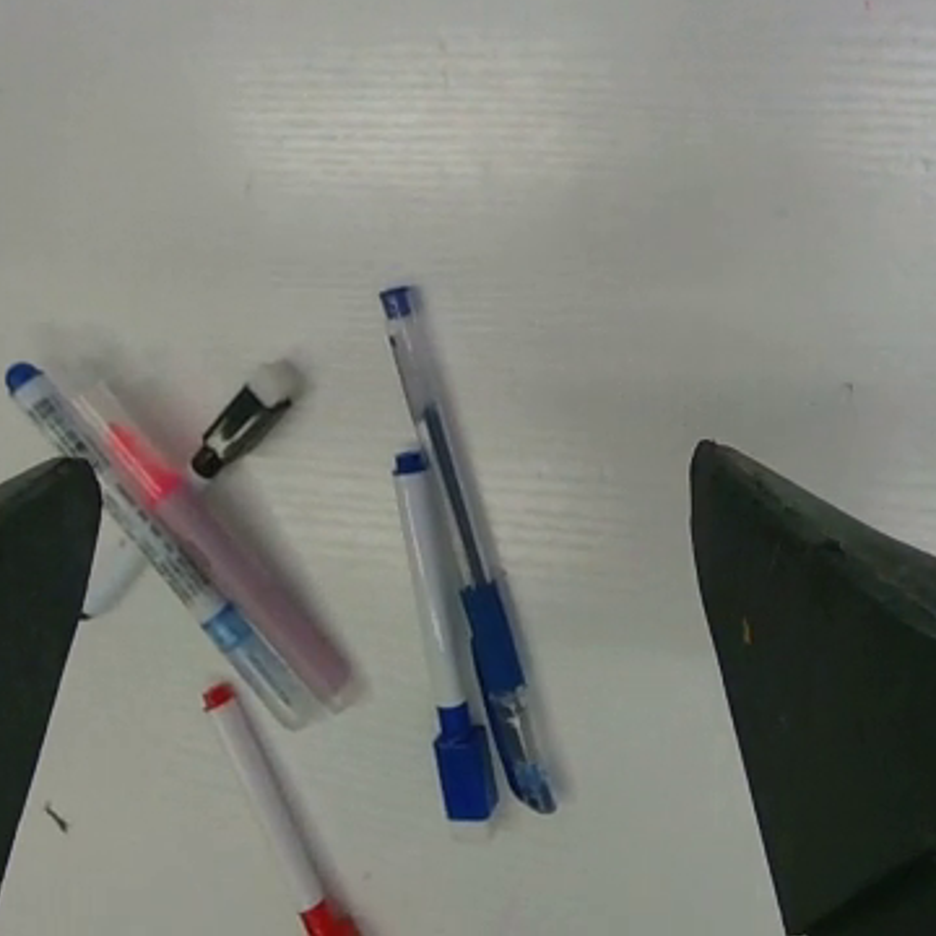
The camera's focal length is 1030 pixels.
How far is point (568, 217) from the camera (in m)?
0.260
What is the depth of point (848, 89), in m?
0.235
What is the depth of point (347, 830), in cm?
30.7
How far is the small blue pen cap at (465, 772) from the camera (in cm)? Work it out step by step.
Real size ≈ 3.2 cm
Opposite edges: (454, 709), (474, 821)
Apparent size = √((474 - 454)² + (821 - 709)²) = 114 px
Depth = focal length · real size / apparent size = 1030 · 3.2 / 114 = 28.9 cm
